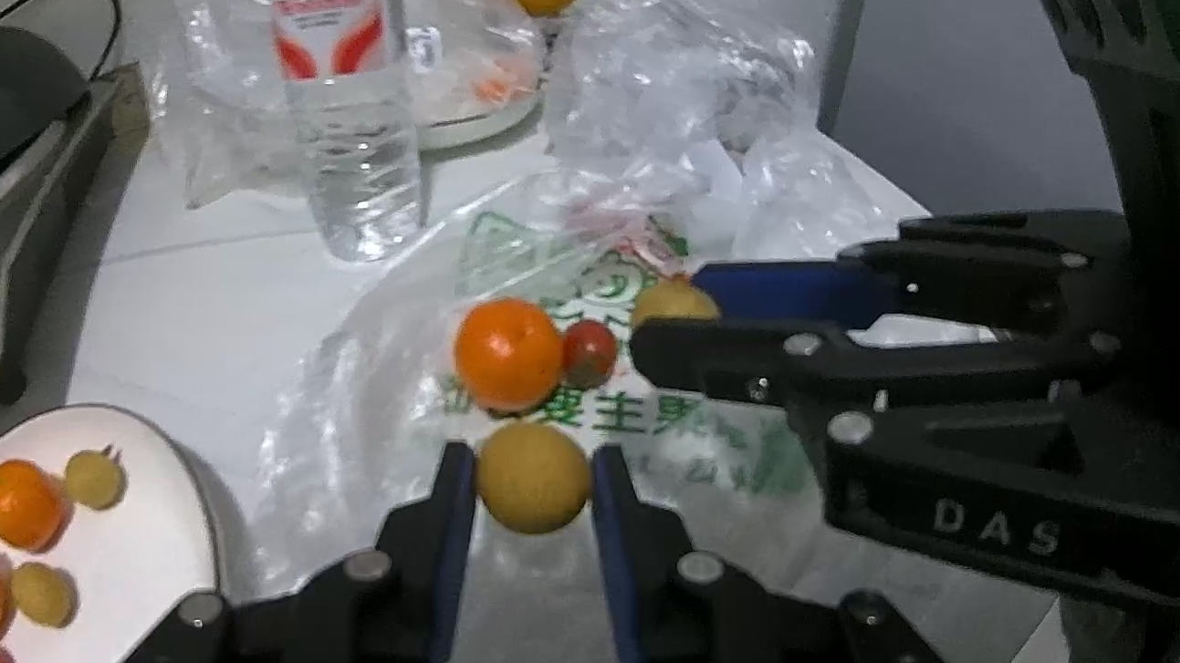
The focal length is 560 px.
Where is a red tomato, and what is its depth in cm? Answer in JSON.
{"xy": [590, 348], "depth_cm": 23.1}
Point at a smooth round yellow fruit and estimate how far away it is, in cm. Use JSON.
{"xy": [535, 476], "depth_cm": 11.1}
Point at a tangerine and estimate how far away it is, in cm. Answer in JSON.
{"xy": [510, 345], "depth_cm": 21.1}
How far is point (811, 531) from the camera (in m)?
0.187
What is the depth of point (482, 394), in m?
0.215
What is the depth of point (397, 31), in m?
0.234
